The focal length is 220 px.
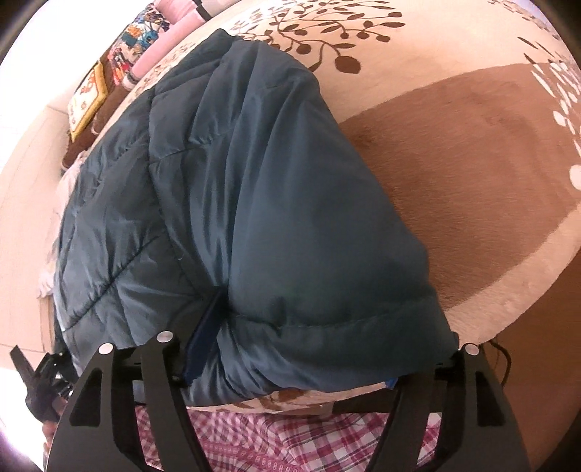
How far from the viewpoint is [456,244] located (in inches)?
3.86

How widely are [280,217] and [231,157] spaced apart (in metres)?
0.051

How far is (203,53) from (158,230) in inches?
7.14

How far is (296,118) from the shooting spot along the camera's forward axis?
0.090 metres

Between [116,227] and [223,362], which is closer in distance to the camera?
[223,362]

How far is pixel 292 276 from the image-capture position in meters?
0.079

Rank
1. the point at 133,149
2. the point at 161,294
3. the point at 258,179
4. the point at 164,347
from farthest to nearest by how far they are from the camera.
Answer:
the point at 133,149 > the point at 161,294 > the point at 258,179 > the point at 164,347

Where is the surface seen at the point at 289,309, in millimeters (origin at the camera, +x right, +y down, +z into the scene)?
(1, 26, 79)

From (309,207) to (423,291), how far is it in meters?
0.050

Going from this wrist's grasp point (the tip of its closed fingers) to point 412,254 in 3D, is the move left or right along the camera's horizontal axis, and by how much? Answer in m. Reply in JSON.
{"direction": "right", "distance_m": 0.042}

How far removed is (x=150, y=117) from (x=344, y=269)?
0.627ft

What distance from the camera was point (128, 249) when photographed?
119 millimetres

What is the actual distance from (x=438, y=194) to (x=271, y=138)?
98 millimetres

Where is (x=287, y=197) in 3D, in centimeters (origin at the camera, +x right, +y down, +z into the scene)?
(-0.1, -1.5, 8.4)

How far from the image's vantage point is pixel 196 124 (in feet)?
0.405

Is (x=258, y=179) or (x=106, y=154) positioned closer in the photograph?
(x=258, y=179)

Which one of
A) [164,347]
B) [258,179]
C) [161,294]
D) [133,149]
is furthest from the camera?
[133,149]

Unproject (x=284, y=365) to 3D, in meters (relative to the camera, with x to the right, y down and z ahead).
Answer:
(-0.002, 0.047, 0.072)

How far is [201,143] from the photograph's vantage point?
120mm

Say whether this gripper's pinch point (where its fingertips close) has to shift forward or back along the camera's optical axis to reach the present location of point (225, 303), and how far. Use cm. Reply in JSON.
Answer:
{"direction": "back", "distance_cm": 2.4}

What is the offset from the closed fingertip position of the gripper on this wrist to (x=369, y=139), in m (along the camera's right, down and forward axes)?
(0.052, -0.101, 0.002)

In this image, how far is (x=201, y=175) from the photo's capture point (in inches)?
4.63

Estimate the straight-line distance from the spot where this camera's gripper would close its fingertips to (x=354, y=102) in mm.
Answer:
148

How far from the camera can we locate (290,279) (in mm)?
79

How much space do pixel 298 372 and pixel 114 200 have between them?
0.521 ft

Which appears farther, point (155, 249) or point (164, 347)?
point (155, 249)

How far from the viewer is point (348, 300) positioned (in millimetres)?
70
